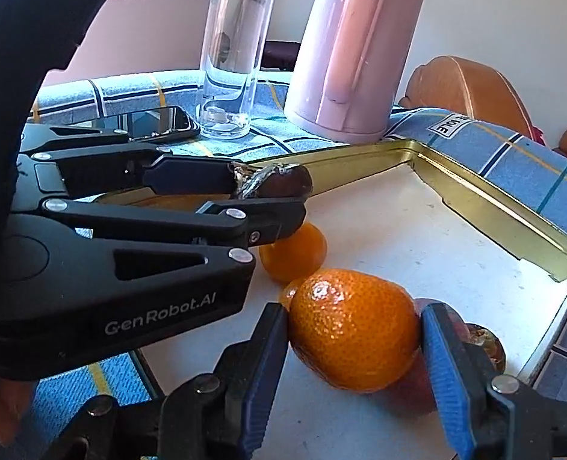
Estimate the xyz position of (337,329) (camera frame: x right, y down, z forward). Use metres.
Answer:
(0.015, 0.029, 0.105)

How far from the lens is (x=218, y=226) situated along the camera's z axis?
115mm

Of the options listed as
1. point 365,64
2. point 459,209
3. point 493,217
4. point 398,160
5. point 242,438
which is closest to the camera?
point 242,438

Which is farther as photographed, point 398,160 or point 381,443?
point 398,160

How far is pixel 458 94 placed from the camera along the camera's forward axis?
118.6 cm

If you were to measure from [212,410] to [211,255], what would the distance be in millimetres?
41

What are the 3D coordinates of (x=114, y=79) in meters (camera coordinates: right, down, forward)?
(-0.222, -0.184, 0.406)

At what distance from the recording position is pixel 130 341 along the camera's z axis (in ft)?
0.26

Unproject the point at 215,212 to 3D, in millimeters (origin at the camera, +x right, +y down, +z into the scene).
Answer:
(-25, -6, 131)

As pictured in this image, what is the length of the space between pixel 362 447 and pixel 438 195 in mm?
247

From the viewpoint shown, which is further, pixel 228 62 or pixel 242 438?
pixel 228 62

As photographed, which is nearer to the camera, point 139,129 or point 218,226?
point 218,226

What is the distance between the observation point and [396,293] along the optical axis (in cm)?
11.0

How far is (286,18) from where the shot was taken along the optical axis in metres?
2.21

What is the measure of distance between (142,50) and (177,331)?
1.77 m

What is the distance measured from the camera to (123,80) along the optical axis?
40.5 cm

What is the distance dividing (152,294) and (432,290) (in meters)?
0.20

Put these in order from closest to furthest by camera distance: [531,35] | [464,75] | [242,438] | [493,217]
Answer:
[242,438]
[493,217]
[464,75]
[531,35]

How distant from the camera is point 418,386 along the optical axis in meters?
0.13

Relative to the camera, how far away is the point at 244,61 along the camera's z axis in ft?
1.12

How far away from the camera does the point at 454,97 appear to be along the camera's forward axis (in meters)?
1.23

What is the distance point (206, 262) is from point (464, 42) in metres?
2.52

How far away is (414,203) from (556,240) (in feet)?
0.42
